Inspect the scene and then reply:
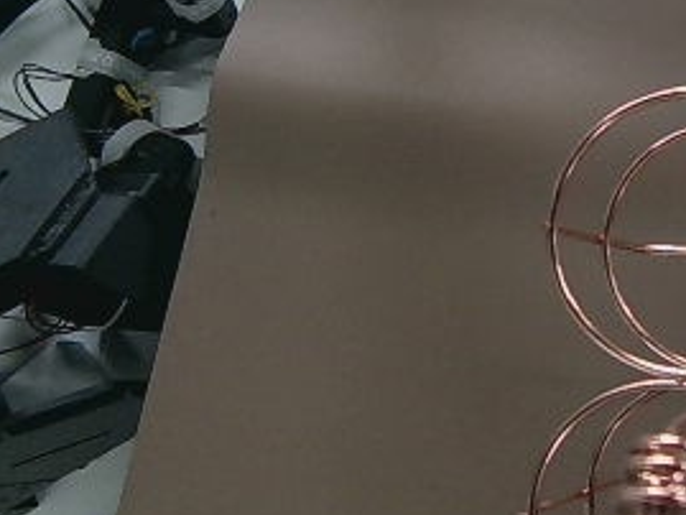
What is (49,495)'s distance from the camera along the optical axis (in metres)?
0.789

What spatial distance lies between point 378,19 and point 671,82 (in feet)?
0.529

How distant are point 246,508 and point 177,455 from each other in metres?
0.048

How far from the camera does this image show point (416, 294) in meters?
0.597

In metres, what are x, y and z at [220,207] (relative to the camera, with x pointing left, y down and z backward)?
(0.064, -0.027, -0.649)

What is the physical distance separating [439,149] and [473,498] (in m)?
0.172

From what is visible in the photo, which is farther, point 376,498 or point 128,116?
point 128,116

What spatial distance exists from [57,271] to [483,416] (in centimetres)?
23.2

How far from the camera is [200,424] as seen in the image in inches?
25.16

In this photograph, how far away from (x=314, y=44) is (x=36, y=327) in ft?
0.888

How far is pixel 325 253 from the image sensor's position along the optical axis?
24.43 inches

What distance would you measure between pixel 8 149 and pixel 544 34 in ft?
1.050

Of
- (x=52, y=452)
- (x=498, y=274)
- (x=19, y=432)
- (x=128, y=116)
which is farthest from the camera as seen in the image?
(x=128, y=116)

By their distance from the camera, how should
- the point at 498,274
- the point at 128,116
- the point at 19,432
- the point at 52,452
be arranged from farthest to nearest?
1. the point at 128,116
2. the point at 52,452
3. the point at 19,432
4. the point at 498,274

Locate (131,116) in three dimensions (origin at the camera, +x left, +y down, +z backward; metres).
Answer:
(0.132, -0.091, -0.776)

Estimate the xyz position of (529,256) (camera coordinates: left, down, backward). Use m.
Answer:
(-0.090, 0.000, -0.576)

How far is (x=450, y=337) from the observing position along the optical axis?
0.588 meters

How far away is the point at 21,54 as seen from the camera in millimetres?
842

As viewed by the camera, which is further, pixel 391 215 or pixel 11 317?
pixel 11 317

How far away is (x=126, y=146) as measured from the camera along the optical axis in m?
0.754

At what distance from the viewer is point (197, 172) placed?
764 millimetres

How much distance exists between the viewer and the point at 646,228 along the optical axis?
0.554 m
